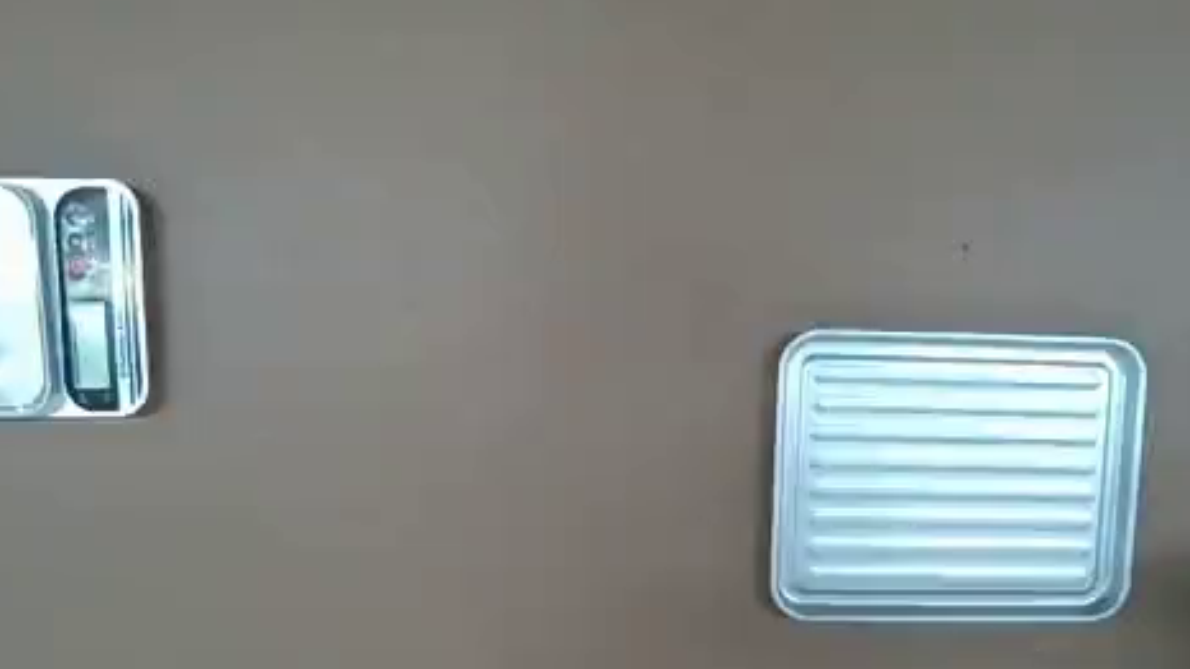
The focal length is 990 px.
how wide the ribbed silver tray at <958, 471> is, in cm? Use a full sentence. The span of the ribbed silver tray at <958, 471> from edge to edge is 25.8 centimeters.
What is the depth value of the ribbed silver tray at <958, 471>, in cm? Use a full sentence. In camera coordinates, the ribbed silver tray at <958, 471> has a depth of 68.6 centimeters.
